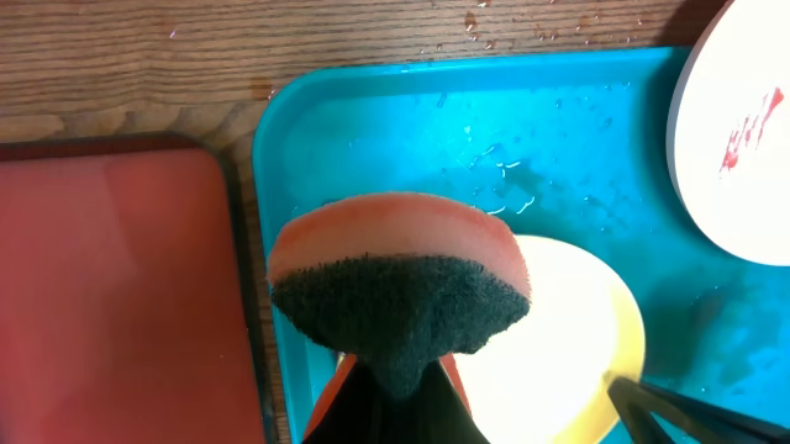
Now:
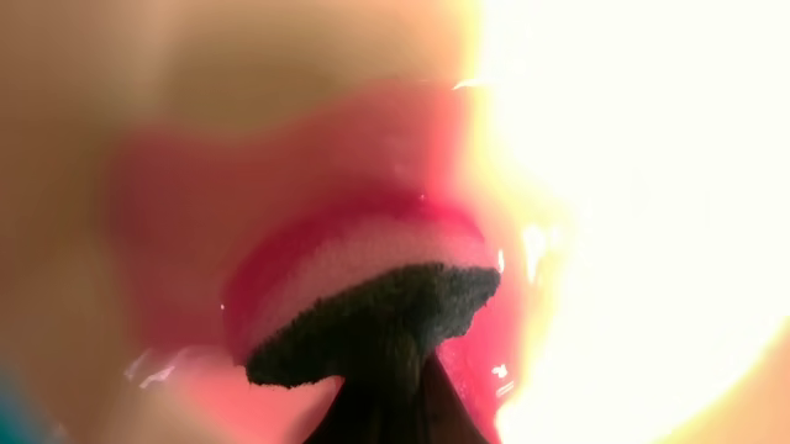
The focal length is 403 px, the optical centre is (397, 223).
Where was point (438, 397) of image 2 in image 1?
on the gripper
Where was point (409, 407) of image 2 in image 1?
on the gripper
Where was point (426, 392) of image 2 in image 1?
on the gripper
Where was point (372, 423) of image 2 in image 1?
on the gripper
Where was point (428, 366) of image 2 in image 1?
on the gripper
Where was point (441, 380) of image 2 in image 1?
on the gripper
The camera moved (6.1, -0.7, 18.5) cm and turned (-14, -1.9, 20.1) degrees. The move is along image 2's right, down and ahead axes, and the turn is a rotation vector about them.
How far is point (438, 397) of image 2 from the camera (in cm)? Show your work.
Match in image 1: it moves with the camera, so can't triangulate
Depth ≈ 6.8 cm
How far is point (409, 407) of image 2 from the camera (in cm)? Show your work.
Match in image 1: it moves with the camera, so can't triangulate
Depth ≈ 7.0 cm
